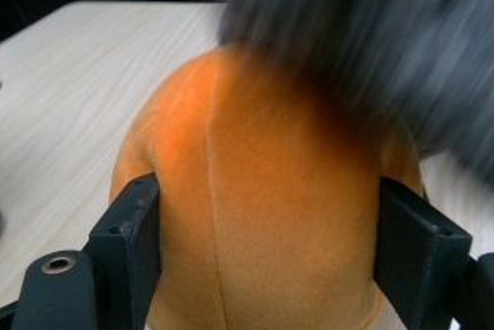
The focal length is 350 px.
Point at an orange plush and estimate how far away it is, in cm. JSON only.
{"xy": [270, 162], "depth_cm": 8.1}
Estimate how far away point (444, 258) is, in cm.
7.0
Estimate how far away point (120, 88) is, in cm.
34.7
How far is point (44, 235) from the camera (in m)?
0.226
